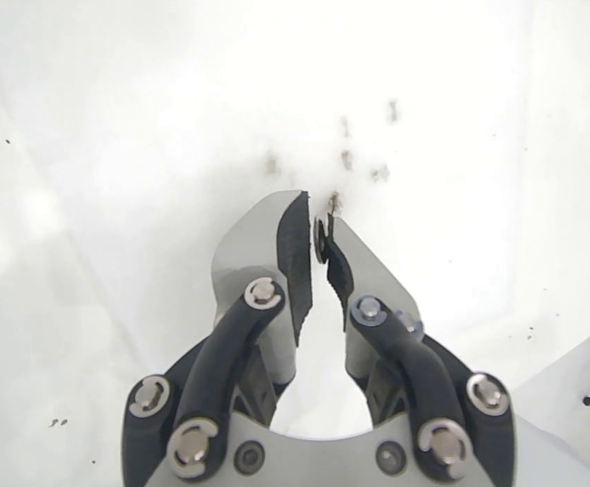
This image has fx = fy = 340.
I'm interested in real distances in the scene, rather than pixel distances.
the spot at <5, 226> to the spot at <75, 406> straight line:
7.9 centimetres
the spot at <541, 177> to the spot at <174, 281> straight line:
21.0 centimetres
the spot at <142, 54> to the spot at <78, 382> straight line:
12.4 centimetres
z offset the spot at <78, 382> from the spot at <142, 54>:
3.8 centimetres
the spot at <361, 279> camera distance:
10.1 centimetres
